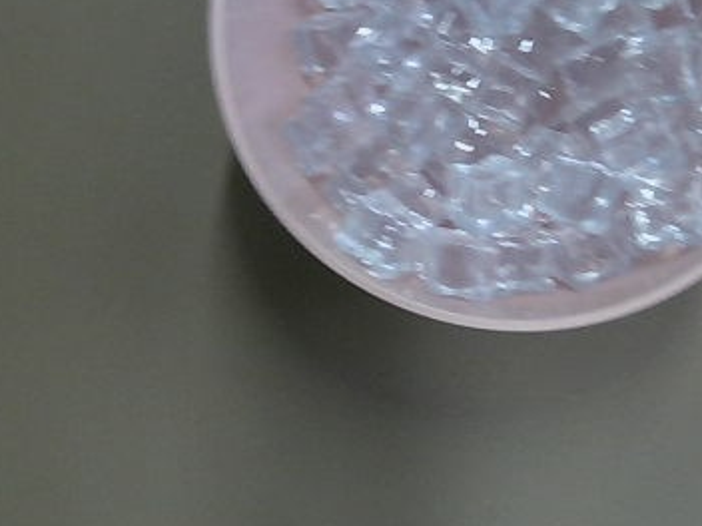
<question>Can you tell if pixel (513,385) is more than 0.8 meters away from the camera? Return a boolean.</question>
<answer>False</answer>
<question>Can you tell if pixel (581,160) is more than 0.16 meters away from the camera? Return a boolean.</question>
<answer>True</answer>
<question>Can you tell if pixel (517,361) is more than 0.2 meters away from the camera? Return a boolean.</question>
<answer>True</answer>
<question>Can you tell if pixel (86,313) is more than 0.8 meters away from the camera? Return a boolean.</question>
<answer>False</answer>
